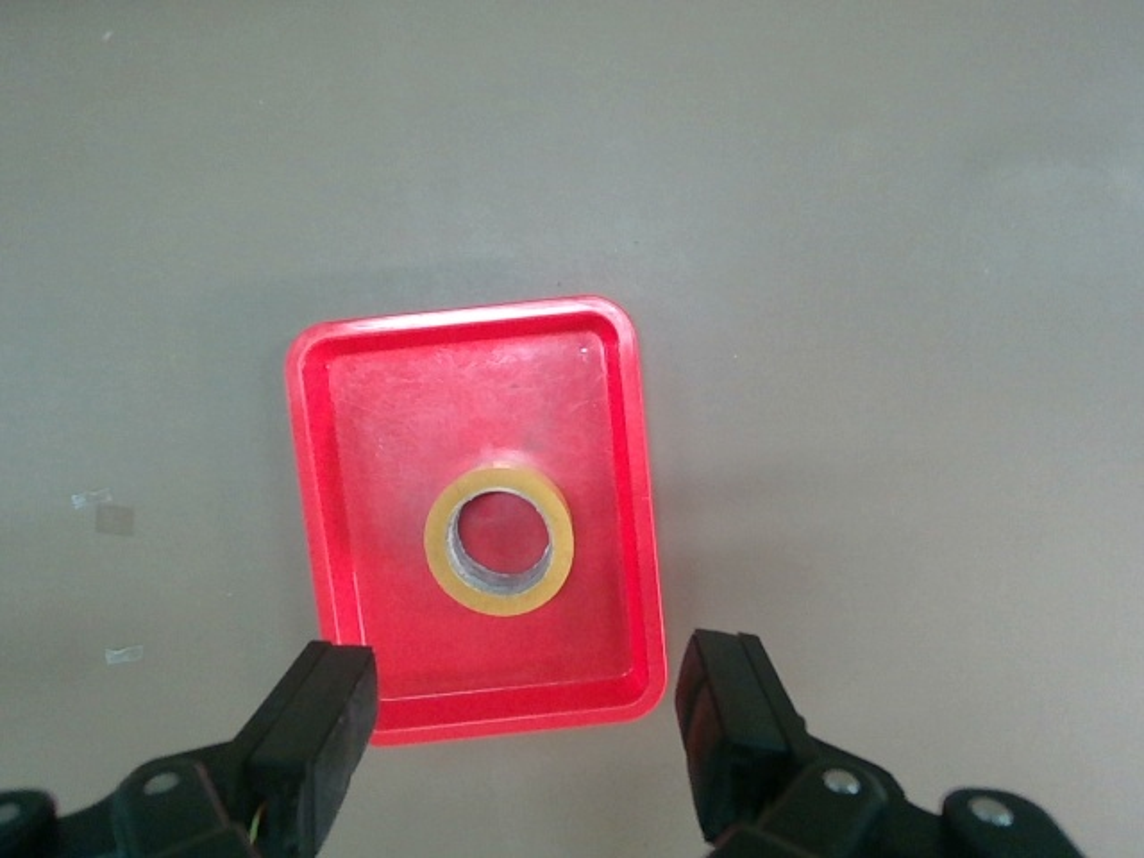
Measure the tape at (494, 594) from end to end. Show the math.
Physical size: about 11.5 cm
Endpoints: (498, 465), (498, 615)
Apparent size = 615 - 465 = 150 px
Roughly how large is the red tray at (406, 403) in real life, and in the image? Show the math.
Physical size: about 33.3 cm
Endpoints: (456, 311), (499, 731)
Apparent size = sqrt((499 - 456)^2 + (731 - 311)^2) = 422 px
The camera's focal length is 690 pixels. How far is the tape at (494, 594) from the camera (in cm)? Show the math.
Distance = focal length * physical size / apparent size = 690 * 11.5 / 150 = 52.9 cm
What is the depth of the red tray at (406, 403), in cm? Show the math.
Distance = focal length * physical size / apparent size = 690 * 33.3 / 422 = 54.4 cm
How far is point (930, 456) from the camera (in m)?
0.560
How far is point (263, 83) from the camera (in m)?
0.527
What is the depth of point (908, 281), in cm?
54.7
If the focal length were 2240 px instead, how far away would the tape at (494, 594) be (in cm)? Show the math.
Distance = focal length * physical size / apparent size = 2240 * 11.5 / 150 = 171.7 cm
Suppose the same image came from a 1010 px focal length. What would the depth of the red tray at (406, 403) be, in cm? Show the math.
Distance = focal length * physical size / apparent size = 1010 * 33.3 / 422 = 79.7 cm
